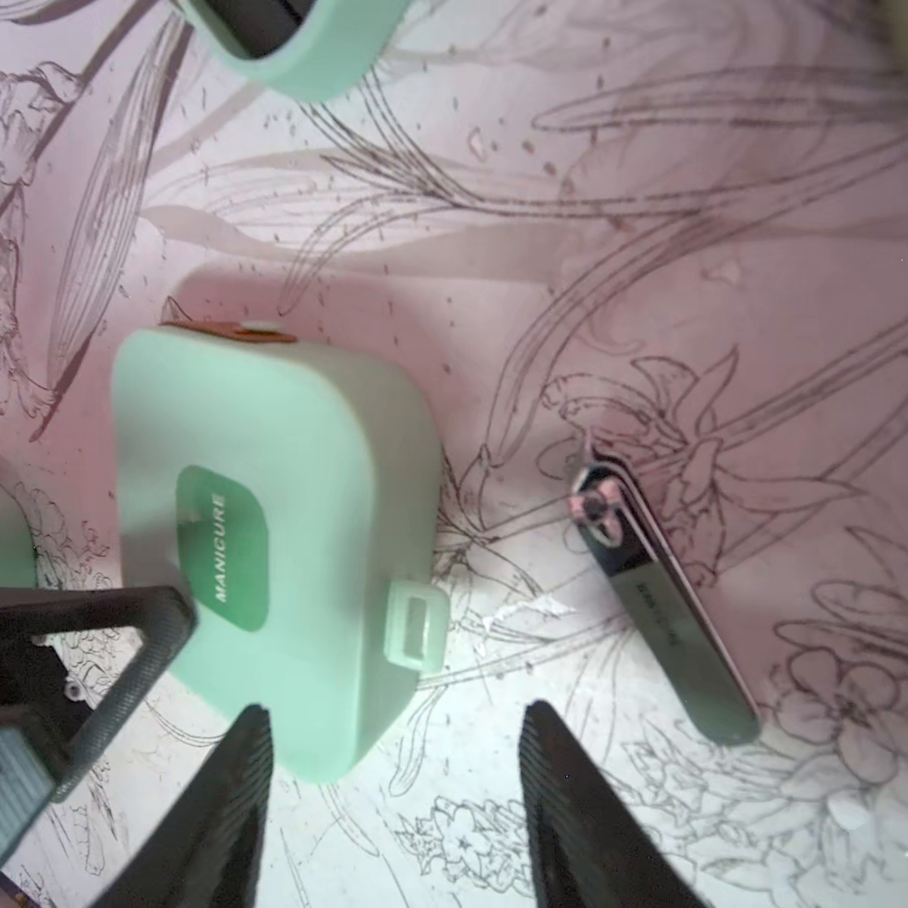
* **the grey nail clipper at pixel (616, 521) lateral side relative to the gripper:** Right.
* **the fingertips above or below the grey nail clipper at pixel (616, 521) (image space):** Below.
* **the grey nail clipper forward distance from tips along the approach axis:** 1.6 cm.
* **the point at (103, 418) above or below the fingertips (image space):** Above.
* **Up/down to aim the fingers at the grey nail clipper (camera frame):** Up.
